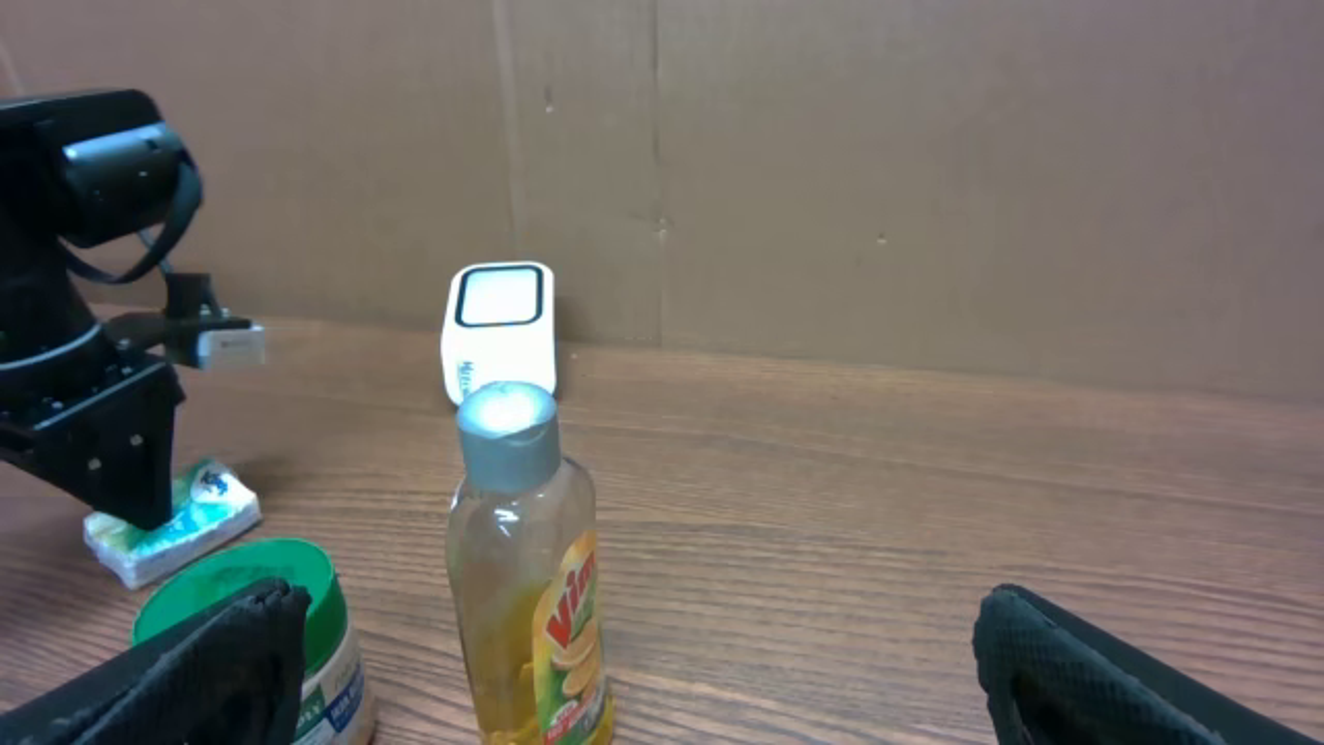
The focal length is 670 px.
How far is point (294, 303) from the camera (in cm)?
77.8
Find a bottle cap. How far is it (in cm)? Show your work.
Position in the image: (507, 410)
Opposite edges: (503, 384), (515, 491)
Size in the image = √((515 − 503)² + (491 − 384)²) = 108 px
Physical size ≈ 3.4 cm
Depth = focal length × physical size / size in the image = 670 × 3.4 / 108 = 21.1 cm
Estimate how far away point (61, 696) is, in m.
0.06
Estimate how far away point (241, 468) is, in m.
0.48
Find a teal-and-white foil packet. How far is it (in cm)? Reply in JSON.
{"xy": [145, 555], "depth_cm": 36.1}
